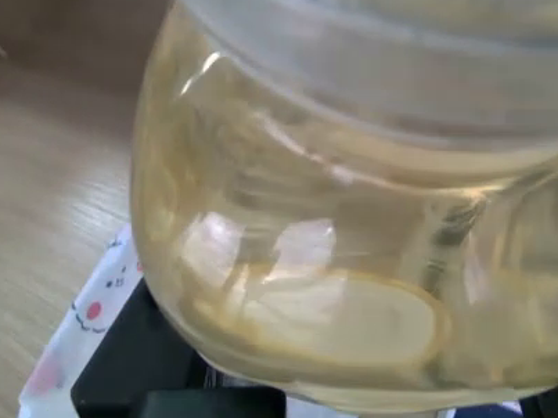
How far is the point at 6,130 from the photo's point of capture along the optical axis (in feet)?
1.665

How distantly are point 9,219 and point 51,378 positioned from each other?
0.215 meters

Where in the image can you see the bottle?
(411,251)

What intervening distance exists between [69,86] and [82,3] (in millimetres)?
158

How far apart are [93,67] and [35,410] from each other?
392 millimetres

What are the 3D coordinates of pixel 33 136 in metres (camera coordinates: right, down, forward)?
(-0.257, -0.077, 0.494)

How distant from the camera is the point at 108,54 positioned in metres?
0.548

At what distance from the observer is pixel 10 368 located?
36.1 centimetres

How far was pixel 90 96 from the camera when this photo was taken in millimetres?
511

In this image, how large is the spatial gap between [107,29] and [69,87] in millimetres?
106

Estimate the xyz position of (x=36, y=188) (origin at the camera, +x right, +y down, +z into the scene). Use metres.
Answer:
(-0.232, -0.020, 0.452)

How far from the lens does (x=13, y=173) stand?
1.544 ft

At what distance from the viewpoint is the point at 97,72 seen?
20.96 inches

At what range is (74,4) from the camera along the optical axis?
60.0 centimetres

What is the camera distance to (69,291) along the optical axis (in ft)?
1.261

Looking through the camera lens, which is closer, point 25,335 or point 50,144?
point 25,335

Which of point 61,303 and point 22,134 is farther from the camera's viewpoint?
point 22,134

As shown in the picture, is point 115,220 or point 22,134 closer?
point 115,220
